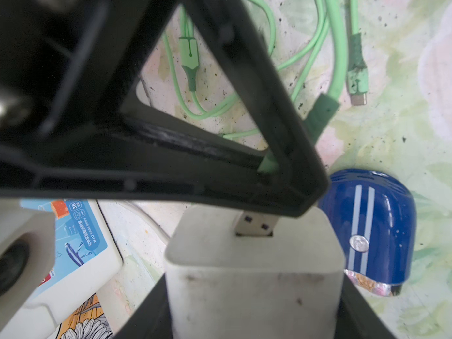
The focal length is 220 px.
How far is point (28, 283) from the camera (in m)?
0.082
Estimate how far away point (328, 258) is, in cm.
6.7
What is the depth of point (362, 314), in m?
0.063
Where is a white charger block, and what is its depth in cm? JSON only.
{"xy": [254, 290], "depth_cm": 6.3}
